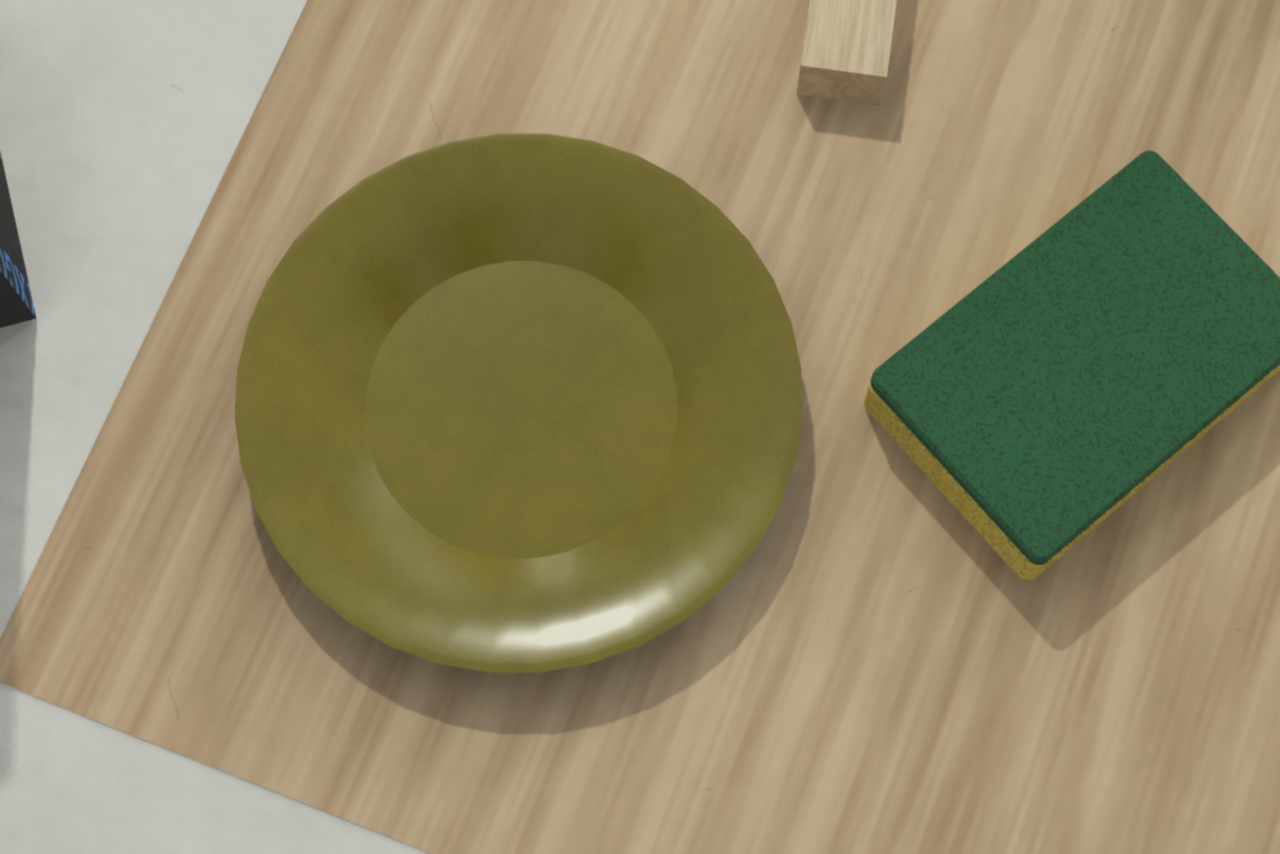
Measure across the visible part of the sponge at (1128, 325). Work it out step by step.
Real size ≈ 11.0 cm
Endpoints: (938, 488), (1236, 234)
Size in the image = √((1236 − 938)² + (488 − 234)²) = 392 px
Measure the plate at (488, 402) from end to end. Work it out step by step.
Real size ≈ 15.6 cm
Endpoints: (235, 402), (801, 402)
Size in the image = 801 − 235 = 566 px
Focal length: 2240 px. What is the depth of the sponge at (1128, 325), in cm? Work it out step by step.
Distance = focal length × real size / size in the image = 2240 × 11.0 / 392 = 62.9 cm
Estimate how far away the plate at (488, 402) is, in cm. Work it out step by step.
Distance = focal length × real size / size in the image = 2240 × 15.6 / 566 = 61.7 cm
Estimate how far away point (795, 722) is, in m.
0.610
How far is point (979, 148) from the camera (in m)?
0.661
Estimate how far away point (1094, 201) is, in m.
0.629
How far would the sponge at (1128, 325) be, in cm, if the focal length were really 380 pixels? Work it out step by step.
Distance = focal length × real size / size in the image = 380 × 11.0 / 392 = 10.7 cm
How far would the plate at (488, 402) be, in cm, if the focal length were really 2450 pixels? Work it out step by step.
Distance = focal length × real size / size in the image = 2450 × 15.6 / 566 = 67.5 cm
